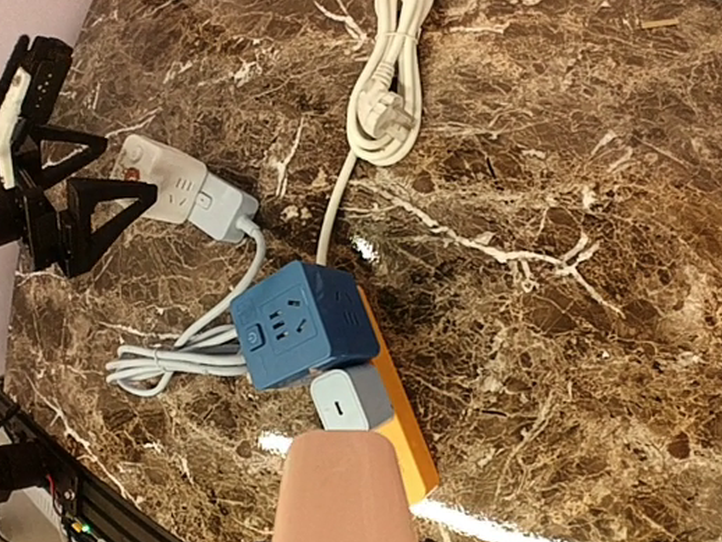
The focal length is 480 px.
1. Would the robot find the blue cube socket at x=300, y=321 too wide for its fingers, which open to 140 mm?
No
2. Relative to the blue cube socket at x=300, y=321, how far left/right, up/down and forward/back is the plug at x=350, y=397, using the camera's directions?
Right 27 mm / down 43 mm / forward 4 mm
